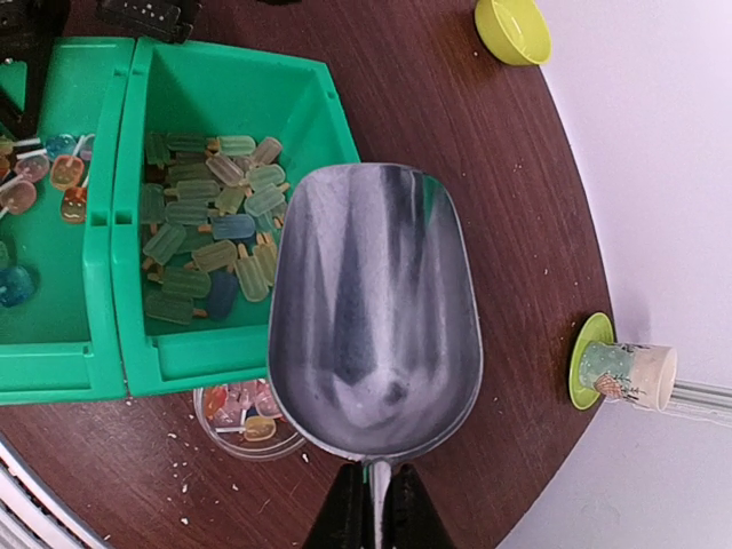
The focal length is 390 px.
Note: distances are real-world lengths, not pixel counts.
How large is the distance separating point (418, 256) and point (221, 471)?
25.0 centimetres

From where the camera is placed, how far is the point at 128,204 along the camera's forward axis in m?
0.129

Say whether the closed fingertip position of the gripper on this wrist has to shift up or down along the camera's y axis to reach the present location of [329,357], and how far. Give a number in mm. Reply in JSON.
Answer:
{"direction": "up", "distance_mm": 32}

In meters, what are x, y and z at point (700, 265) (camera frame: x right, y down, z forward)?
(0.488, -0.009, 0.432)

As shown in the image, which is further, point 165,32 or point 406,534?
point 165,32

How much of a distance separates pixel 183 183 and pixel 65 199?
7.7 centimetres

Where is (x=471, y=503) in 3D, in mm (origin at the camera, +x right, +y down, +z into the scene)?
(125, 289, 414)

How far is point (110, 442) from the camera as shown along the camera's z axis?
21.5 centimetres

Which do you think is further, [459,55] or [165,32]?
[459,55]

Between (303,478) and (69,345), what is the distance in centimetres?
23.6

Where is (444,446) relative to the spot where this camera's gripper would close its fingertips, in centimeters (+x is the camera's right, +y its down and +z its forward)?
(7.6, 13.1, 28.9)

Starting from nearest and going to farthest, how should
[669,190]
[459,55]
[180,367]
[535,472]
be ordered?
[180,367] < [459,55] < [669,190] < [535,472]

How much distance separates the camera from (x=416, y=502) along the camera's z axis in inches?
2.79

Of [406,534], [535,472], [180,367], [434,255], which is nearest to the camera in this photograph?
[406,534]

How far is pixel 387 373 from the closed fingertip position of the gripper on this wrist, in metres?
0.029

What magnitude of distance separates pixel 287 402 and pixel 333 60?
29.7 centimetres

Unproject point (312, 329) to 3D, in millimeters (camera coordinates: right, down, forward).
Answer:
(-16, 16, 105)

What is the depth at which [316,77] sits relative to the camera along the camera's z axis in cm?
22.3

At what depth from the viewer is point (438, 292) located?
11.4cm

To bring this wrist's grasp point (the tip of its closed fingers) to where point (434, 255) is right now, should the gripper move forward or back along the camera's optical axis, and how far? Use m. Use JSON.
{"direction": "forward", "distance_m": 0.028}

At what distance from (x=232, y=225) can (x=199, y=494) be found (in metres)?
0.210

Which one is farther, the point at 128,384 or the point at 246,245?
the point at 246,245

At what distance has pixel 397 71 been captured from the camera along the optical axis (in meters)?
0.334

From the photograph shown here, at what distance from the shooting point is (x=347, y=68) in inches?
12.02

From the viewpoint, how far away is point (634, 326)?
23.17 inches

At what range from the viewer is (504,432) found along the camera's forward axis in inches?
17.20

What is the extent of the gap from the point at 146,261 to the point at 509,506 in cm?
54.0
